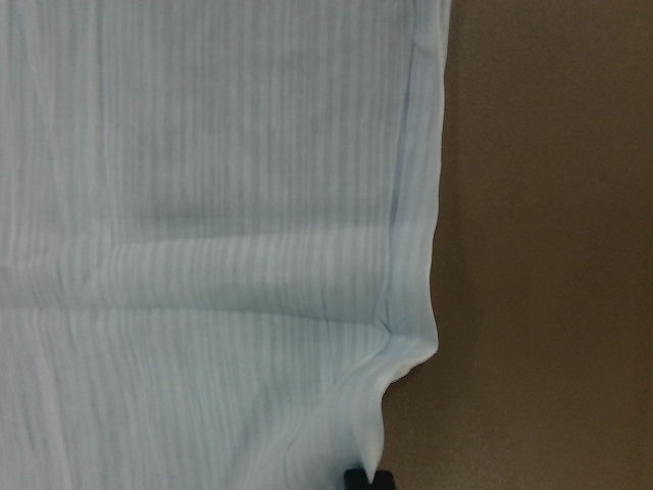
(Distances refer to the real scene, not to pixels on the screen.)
The spot at (236, 431) and the spot at (563, 129) are 7 inches apart.
Measured from the camera, the spot at (327, 149) is 7 inches away.
The spot at (386, 301) lies at roughly 7 inches from the camera.
Seen from the camera, the spot at (328, 109) lies at a depth of 7 inches.
The camera's distance to the spot at (563, 129) comes out to 7 inches.
The estimated depth of the spot at (140, 432) from the camera is 8 inches.
The camera is separated from the spot at (539, 121) by 7 inches.
The camera is separated from the spot at (236, 431) by 8 inches.
